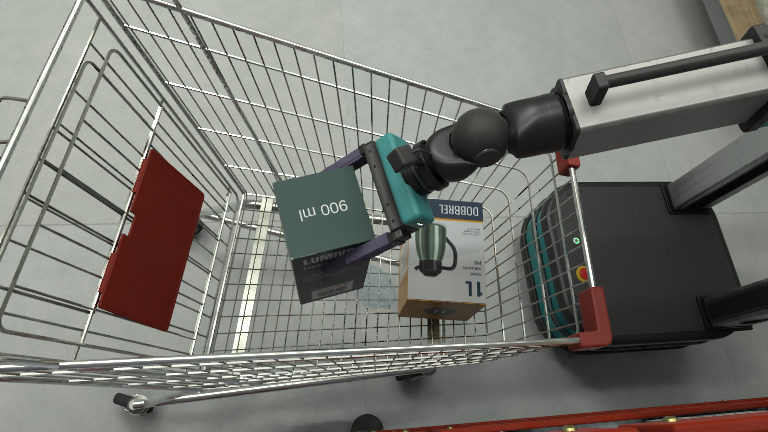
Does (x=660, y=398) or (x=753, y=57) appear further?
(x=660, y=398)

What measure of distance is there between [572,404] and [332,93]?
129.7 cm

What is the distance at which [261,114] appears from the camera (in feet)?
5.75

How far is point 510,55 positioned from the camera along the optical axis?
2.03 m

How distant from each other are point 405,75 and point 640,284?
42.64 inches

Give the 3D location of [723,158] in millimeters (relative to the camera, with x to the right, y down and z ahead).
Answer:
(891, -151, 1328)

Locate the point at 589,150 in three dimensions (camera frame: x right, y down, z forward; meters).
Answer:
(0.256, -0.082, 0.631)

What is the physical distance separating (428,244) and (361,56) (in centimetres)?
115.2

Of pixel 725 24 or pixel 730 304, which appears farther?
pixel 725 24

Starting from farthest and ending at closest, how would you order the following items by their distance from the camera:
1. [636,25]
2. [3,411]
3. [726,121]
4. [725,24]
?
[636,25]
[725,24]
[3,411]
[726,121]

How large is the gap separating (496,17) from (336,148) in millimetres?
933

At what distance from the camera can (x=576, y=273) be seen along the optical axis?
138.9cm

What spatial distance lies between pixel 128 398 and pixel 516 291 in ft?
3.77

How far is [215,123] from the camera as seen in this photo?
5.621 ft

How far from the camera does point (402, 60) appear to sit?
1.94 meters

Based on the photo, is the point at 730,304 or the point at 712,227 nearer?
the point at 730,304

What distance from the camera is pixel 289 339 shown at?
1.47 metres

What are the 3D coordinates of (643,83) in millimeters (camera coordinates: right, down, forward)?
(303, -155, 590)

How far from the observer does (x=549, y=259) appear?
1.43 m

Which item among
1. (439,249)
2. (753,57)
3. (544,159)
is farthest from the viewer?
(544,159)

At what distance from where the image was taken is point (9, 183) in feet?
5.02

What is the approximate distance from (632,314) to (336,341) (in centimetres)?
82.7

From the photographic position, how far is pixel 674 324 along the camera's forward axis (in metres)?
1.37
